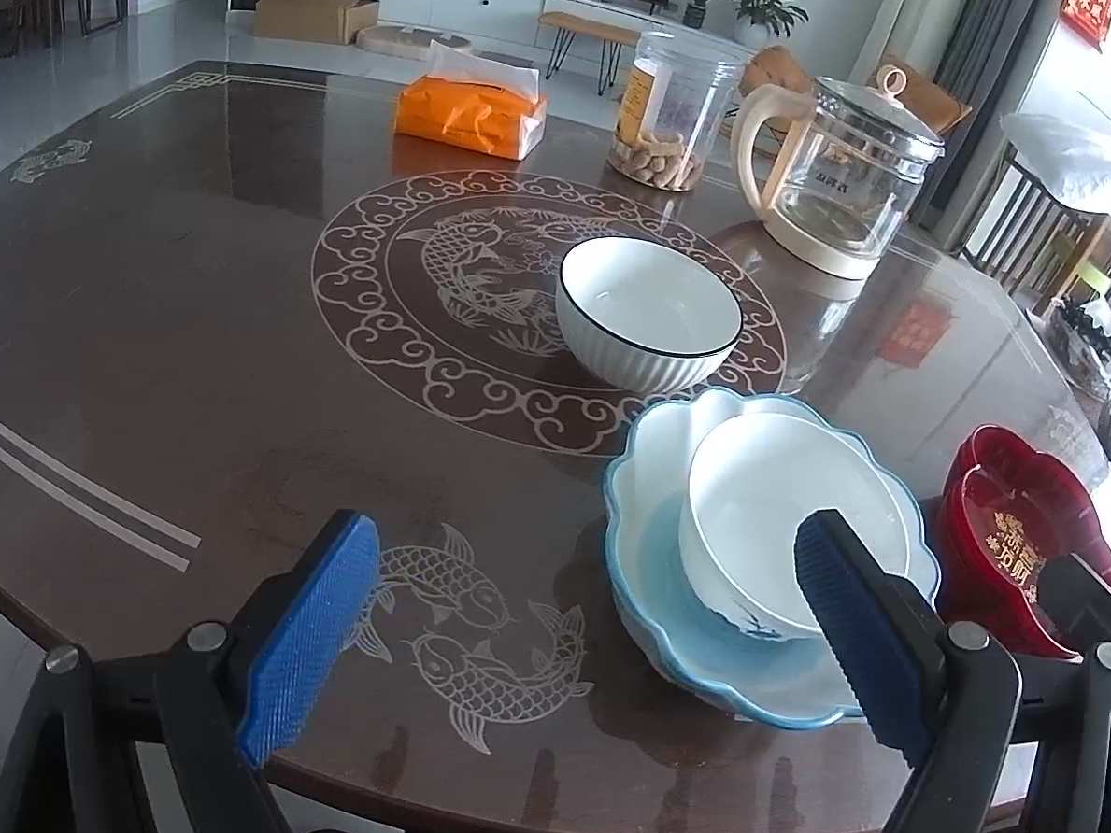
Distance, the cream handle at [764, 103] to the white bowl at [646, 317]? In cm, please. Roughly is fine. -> Around 29 cm, point to point.
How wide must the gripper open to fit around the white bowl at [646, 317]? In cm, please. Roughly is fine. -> I'd estimate 10 cm.
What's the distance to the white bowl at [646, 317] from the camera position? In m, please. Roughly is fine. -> Maybe 0.36 m.
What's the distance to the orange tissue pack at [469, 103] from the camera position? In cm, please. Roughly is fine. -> 53 cm from the camera.
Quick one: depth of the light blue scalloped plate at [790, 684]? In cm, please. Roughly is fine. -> It's roughly 22 cm from the lens.
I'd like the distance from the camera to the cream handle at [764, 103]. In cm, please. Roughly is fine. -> It's about 50 cm away.
